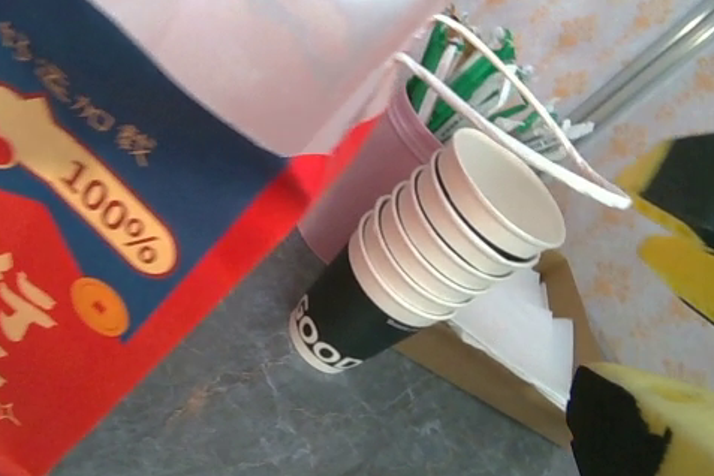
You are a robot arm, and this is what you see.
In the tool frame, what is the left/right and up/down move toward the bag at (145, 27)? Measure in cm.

left by 7.1, up by 0.8

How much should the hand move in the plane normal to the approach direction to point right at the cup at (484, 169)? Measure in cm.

right by 12.7, down by 8.1

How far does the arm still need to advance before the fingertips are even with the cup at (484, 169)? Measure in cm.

26.1

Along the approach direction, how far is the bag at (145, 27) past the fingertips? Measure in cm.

24.5

